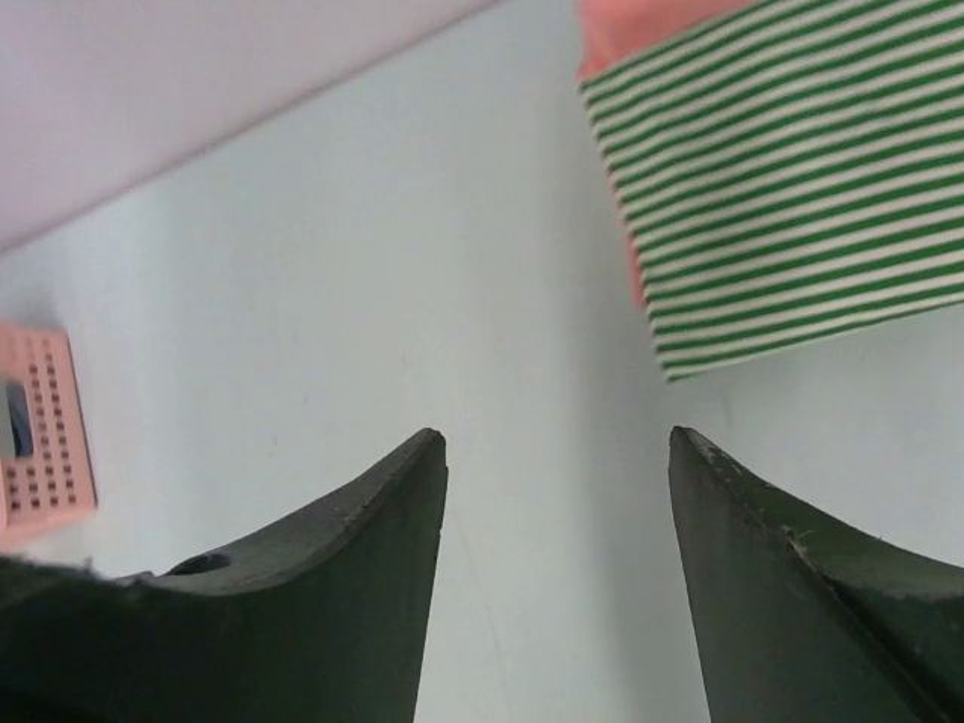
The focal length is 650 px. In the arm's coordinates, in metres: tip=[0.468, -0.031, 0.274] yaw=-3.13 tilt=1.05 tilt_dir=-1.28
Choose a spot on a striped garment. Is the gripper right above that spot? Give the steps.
Striped garment: pixel (865, 181)
Going straight down, the gripper lands at: (748, 432)
Gap right in the picture: about 0.067 m
Gap up in the picture: about 0.119 m
Picture right, in the arm's axes = (cos(yaw), sin(yaw)) = (cos(-3.13), sin(-3.13)) = (-1.000, -0.012)
Picture up, in the arm's axes = (-sin(yaw), cos(yaw)) = (0.012, -1.000)
Move = gap right * picture right + gap up * picture up = 0.067 * (-1.000, -0.012) + 0.119 * (0.012, -1.000) = (-0.066, -0.120) m
New position = tip + move = (0.468, -0.031) + (-0.066, -0.120) = (0.402, -0.151) m
Distance to move = sqrt((-0.066)^2 + (-0.120)^2) = 0.137 m
Lined up (within 0.02 m)? 0.137 >= 0.02, so no
